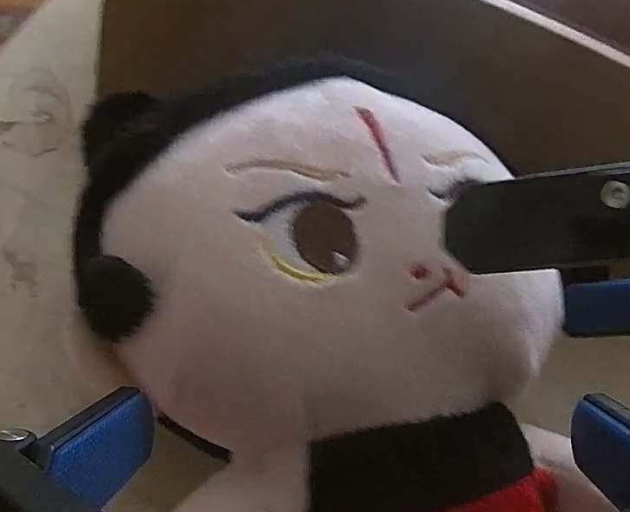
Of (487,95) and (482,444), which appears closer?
(482,444)

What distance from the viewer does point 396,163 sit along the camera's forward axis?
167 millimetres

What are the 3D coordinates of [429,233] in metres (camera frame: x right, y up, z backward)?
(0.028, 0.006, -0.160)

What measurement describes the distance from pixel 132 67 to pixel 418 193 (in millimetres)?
178

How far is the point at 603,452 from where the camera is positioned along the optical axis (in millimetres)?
113

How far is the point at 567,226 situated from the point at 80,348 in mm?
128

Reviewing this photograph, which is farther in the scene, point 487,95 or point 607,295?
point 487,95

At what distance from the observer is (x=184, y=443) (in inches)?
8.26

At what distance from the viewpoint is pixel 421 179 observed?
6.54 inches

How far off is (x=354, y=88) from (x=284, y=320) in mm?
71

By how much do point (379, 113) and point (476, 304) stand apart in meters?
0.059

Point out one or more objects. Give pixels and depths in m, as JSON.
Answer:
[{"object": "plush doll", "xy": [327, 282], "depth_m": 0.151}, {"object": "cardboard box", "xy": [362, 21], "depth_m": 0.247}]

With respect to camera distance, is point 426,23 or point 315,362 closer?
point 315,362

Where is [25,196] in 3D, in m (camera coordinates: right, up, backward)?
(-0.120, 0.024, -0.252)

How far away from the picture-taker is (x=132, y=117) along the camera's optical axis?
193mm

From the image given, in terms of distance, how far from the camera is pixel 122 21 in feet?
0.870

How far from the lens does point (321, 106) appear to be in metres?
0.172

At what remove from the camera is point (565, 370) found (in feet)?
0.896
